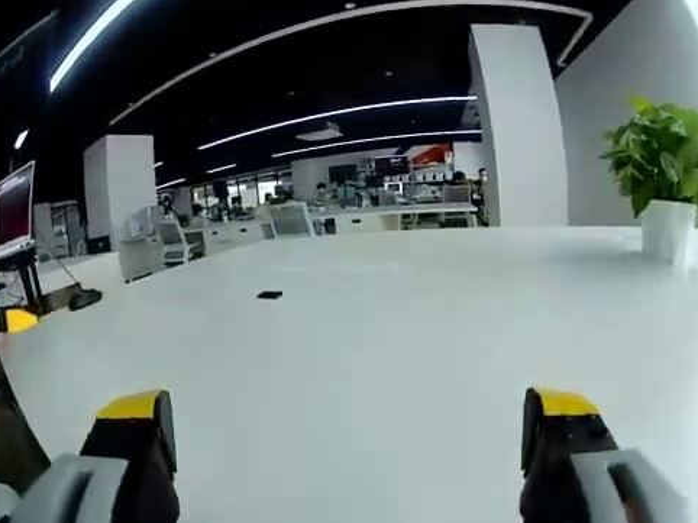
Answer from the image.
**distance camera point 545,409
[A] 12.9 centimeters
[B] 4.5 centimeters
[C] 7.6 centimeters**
C

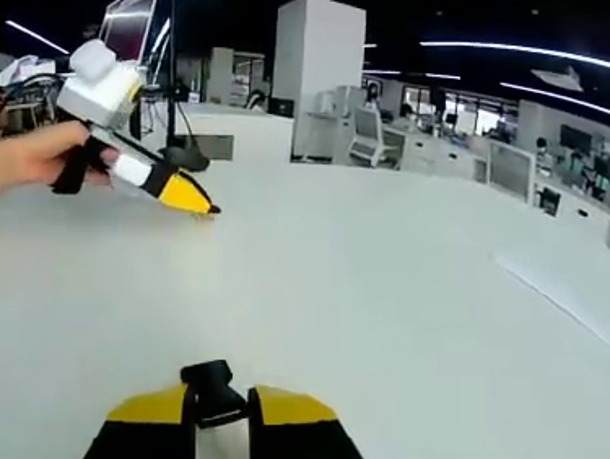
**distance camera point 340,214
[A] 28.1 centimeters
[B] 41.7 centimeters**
B

